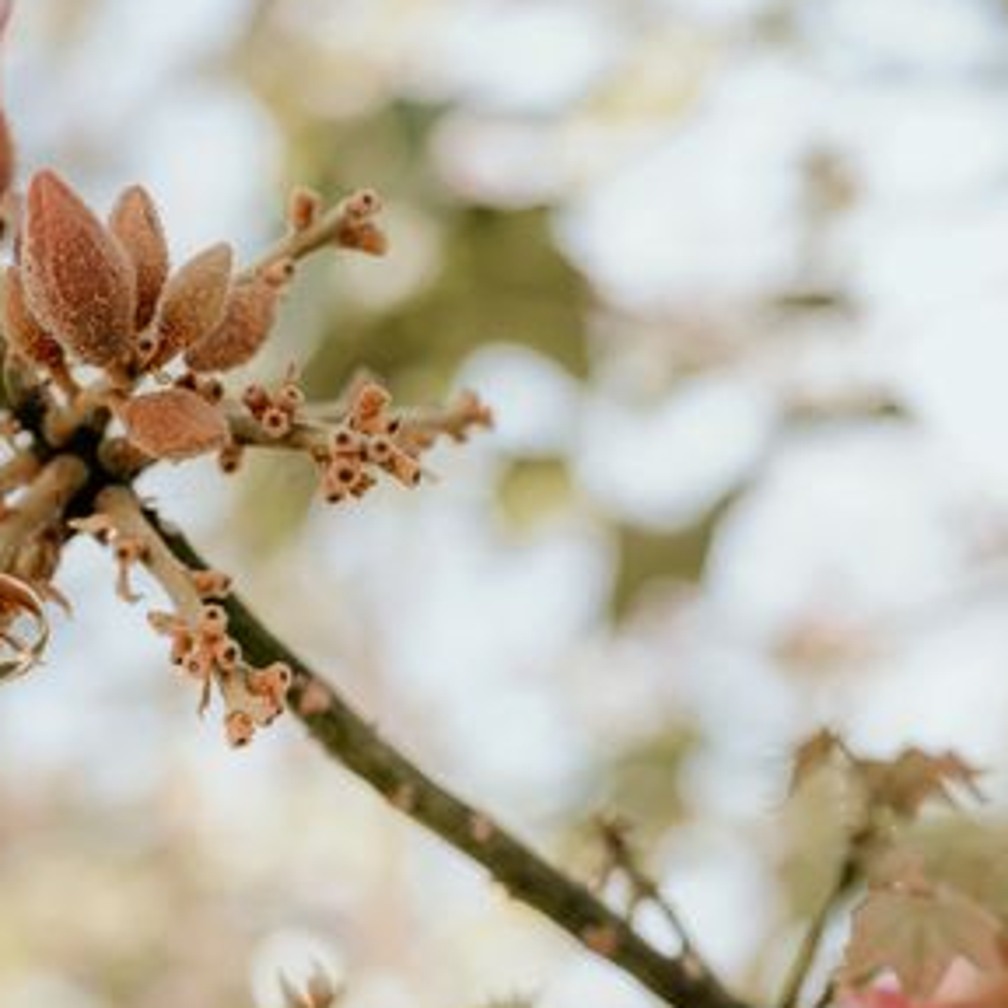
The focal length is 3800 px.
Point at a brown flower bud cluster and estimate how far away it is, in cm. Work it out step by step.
Location: (148, 295)
Endpoints: (1, 306), (383, 243)
Apparent size = √((383 − 1)² + (306 − 243)²) = 387 px
Actual size ≈ 5.2 cm
Distance = focal length × actual size ÷ apparent size = 3800 × 5.2 ÷ 387 = 51.1 cm
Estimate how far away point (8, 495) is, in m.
0.52
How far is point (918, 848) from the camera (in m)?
0.58
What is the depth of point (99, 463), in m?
0.52
